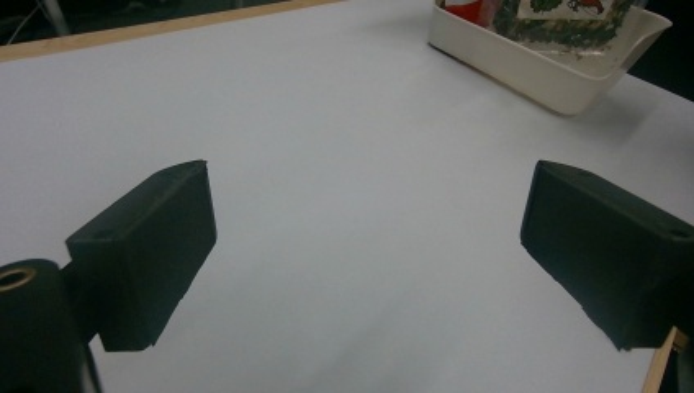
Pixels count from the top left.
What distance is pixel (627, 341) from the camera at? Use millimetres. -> Around 61 mm.
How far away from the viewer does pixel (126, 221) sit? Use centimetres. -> About 6 cm from the camera.
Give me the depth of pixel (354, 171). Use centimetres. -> Estimated at 28 cm.
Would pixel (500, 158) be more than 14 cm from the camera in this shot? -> yes
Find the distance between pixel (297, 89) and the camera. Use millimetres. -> 353 mm or so.
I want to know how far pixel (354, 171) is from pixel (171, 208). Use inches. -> ~8 in
